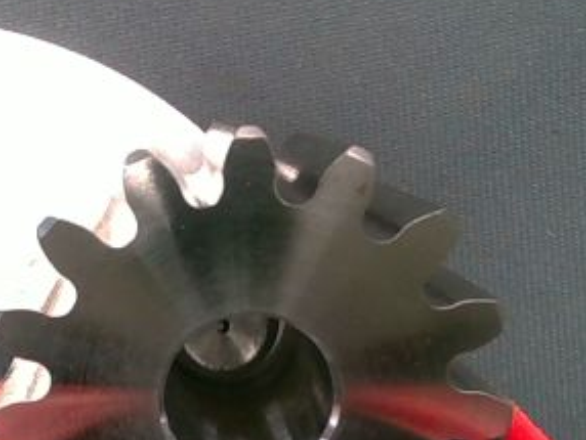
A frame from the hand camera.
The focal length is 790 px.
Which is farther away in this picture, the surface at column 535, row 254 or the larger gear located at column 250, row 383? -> the surface at column 535, row 254
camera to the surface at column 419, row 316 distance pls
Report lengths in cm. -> 7.4 cm
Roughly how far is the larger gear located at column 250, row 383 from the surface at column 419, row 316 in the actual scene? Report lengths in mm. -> 21 mm
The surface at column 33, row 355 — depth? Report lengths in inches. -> 2.7 in
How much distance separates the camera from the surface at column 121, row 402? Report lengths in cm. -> 7.1 cm
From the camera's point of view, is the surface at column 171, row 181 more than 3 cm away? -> yes
